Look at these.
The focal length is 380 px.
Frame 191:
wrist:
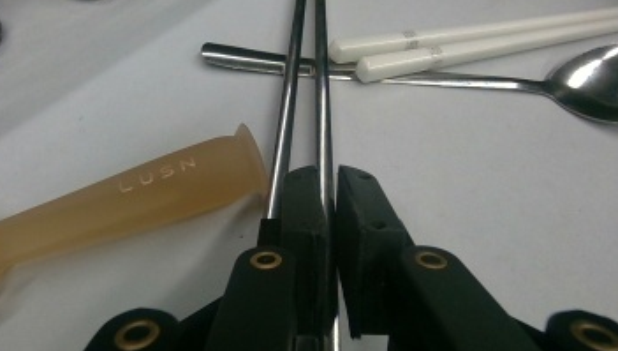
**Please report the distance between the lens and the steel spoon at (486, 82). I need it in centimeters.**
I'd estimate 15.4 cm.

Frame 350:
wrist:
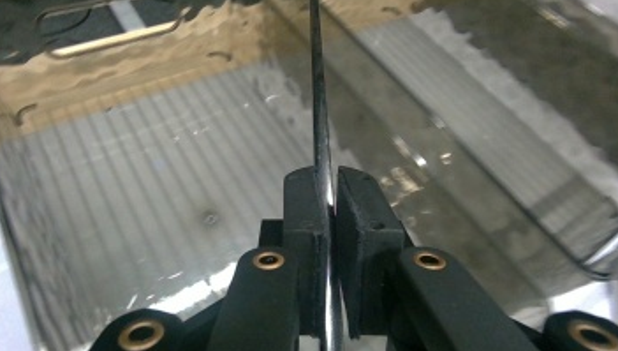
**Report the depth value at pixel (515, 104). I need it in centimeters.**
Looks like 31.6 cm.

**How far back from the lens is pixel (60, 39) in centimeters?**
Around 22.0 cm.

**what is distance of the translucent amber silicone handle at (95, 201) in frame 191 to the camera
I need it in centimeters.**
Roughly 9.5 cm.

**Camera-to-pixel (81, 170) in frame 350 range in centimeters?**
Depth: 22.2 cm.

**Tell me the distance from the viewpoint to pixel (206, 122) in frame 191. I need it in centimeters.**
I'd estimate 12.6 cm.

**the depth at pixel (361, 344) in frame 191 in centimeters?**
Around 8.5 cm.

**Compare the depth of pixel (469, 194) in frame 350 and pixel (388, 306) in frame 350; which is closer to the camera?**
Going with pixel (388, 306) in frame 350.

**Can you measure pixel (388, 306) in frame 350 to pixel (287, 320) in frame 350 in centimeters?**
They're about 2.9 cm apart.

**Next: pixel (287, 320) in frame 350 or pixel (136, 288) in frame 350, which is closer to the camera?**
Pixel (287, 320) in frame 350 is in front.

